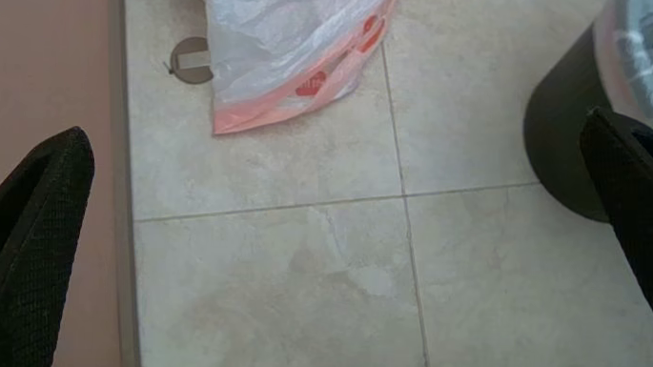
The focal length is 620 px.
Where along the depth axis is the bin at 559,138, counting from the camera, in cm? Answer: 63.3
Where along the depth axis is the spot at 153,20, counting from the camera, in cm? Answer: 70.3
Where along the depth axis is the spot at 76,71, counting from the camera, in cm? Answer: 53.7
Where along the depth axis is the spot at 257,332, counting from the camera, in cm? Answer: 64.3
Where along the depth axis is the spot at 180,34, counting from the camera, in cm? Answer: 70.4
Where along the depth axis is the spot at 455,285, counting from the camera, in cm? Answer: 68.0
